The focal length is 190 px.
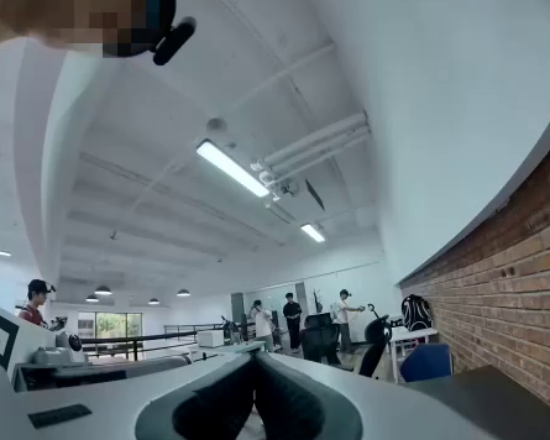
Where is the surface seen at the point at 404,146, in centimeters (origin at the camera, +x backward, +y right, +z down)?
(-115.4, 86.5, -52.2)

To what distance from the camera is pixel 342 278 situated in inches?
198.72

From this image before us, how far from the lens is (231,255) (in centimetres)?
598.5

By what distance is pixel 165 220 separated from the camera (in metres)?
4.054

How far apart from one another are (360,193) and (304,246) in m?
2.681

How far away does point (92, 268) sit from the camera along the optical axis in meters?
4.238

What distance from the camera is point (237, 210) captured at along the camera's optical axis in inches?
164.66

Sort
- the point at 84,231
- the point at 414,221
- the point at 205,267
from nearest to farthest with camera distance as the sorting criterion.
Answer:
1. the point at 414,221
2. the point at 84,231
3. the point at 205,267

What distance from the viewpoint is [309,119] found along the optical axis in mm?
2262

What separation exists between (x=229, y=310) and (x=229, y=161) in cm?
433.5

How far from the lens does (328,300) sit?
499.7 centimetres

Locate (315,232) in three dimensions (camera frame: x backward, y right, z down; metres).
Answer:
(-4.390, 0.955, 0.288)

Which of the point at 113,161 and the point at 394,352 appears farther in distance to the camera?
the point at 113,161

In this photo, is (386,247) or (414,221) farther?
(386,247)

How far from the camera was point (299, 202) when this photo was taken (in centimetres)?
305.2

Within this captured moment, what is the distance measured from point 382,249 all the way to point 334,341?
363.2cm

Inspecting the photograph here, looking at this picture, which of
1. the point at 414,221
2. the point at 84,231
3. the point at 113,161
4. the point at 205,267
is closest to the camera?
the point at 414,221

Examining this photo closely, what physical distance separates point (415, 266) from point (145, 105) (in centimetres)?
344.7

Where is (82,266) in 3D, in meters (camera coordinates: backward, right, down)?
(-4.072, -6.104, 1.141)

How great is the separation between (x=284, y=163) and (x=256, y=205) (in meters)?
1.991

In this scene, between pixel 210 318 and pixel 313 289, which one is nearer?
pixel 210 318

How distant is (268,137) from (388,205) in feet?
6.043

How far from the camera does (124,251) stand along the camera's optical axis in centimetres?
457.5
